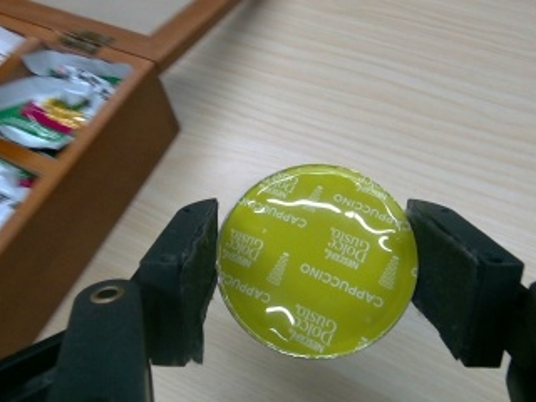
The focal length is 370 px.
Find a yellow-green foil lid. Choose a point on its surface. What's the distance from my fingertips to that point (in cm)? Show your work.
Where the fingertips would meet: pixel (307, 221), depth ≈ 11.2 cm
Yellow-green foil lid: pixel (317, 255), depth ≈ 7.9 cm
Ahead = object depth − fingertip depth = 7.9 − 11.2 = -3.3 cm
Right of the fingertips ≈ 0.0 cm
Down from the fingertips ≈ 0.5 cm
Straight-line distance = √(ahead² + right² + down²) = √((-3.3)² + 0.0² + 0.5²) = 3.3 cm
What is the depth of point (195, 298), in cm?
7.4
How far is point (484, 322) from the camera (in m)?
0.065
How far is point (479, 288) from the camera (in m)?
0.064
